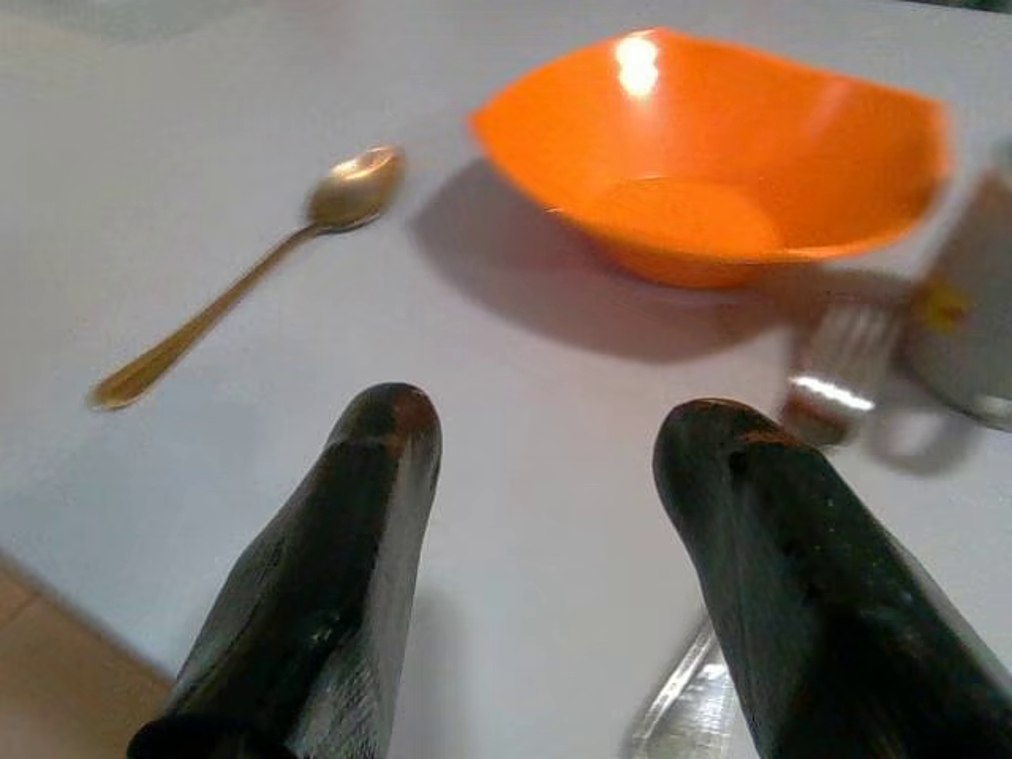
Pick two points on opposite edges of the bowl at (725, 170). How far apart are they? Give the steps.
Actual size ≈ 17.0 cm
Endpoints: (483, 106), (917, 222)
Apparent size = √((917 − 483)² + (222 − 106)²) = 449 px
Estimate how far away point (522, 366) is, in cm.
23.8
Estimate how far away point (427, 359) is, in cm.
24.1
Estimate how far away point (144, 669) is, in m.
0.17
